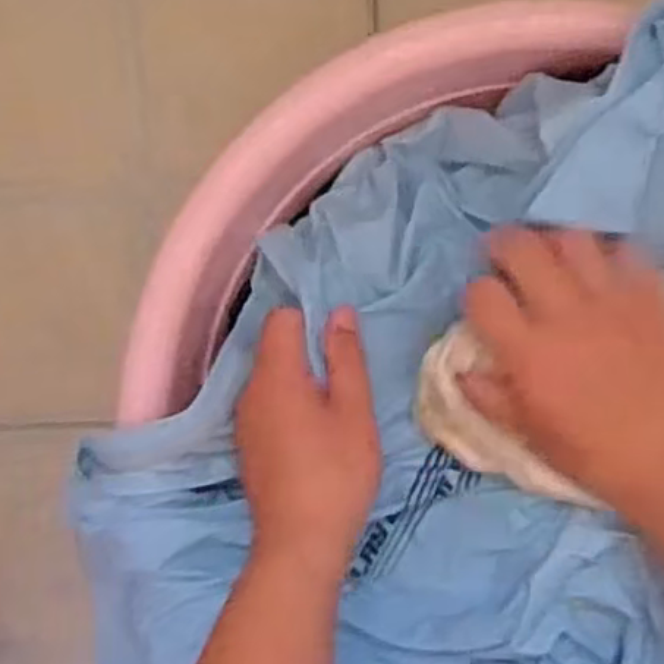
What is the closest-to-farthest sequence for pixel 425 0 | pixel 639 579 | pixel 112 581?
pixel 639 579 → pixel 112 581 → pixel 425 0

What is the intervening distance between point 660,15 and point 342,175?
17.9 cm

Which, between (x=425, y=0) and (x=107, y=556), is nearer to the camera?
(x=107, y=556)

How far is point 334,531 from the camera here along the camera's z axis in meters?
0.41

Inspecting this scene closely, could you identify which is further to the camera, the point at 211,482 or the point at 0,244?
the point at 0,244

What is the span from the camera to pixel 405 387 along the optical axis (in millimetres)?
482

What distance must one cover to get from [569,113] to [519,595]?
22.5 cm

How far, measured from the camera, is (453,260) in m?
0.49

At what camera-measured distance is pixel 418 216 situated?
19.19 inches

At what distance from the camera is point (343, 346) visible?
455 millimetres

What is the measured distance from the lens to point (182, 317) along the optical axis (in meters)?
0.47

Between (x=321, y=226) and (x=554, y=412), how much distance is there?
0.15 m

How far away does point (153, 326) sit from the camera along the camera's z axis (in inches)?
18.42

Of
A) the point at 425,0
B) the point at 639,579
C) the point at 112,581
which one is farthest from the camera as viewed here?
the point at 425,0

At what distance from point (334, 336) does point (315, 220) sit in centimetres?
7.1

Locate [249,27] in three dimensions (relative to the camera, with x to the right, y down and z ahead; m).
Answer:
(-0.049, -0.191, 0.631)

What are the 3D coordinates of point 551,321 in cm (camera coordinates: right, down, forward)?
(9.7, -0.5, 41.6)

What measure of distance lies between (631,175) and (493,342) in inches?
3.77

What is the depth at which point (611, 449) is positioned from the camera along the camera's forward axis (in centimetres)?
40.4

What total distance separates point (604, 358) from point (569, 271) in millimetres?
42

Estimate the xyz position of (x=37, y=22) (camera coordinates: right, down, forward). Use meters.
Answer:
(-0.178, -0.189, 0.635)

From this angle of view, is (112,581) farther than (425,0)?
No

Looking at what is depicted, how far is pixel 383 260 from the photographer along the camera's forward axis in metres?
0.48
